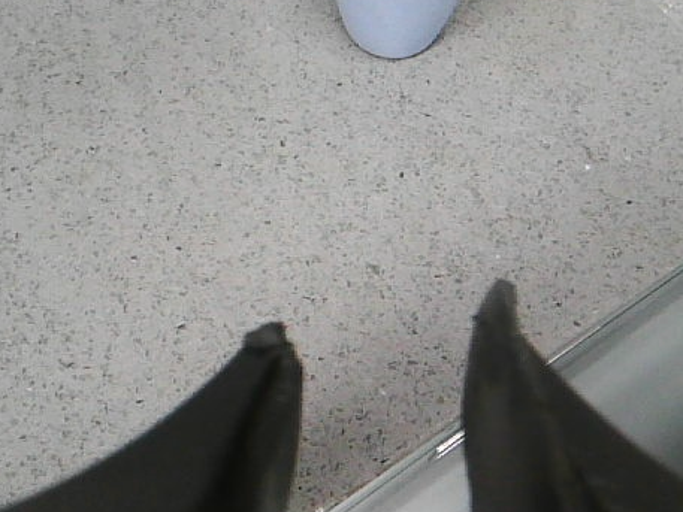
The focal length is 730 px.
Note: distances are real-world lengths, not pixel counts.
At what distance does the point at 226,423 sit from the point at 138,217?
0.279 m

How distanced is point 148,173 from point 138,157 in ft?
0.036

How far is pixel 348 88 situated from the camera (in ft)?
1.260

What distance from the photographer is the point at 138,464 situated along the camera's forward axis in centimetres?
8.1

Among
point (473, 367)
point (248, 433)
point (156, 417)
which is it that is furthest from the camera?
point (156, 417)

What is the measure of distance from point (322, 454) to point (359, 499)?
23 mm

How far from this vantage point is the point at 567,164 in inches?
14.47

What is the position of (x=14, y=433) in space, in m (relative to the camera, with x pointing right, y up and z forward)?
(-0.131, -0.071, 0.315)

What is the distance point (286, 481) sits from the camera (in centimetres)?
11.4

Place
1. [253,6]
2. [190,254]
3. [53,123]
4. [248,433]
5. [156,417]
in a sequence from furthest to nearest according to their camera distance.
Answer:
[253,6] > [53,123] > [190,254] > [156,417] > [248,433]

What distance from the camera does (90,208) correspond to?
13.97 inches

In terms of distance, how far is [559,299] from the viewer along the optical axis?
13.35 inches

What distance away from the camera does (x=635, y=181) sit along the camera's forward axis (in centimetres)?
36.4

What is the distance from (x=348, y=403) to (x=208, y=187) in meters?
0.125

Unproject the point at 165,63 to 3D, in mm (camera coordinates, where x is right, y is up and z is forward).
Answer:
(-92, 101, 389)

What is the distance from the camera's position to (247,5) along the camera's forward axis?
40.5cm

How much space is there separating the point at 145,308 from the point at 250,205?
0.067 meters

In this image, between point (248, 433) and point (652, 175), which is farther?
point (652, 175)

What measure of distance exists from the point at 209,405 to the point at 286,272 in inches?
9.81

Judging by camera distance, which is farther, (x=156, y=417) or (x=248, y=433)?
(x=156, y=417)

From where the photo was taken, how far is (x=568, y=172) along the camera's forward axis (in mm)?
366

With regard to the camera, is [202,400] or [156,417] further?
[156,417]

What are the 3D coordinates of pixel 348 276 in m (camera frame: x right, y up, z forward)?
(0.004, -0.010, 0.342)
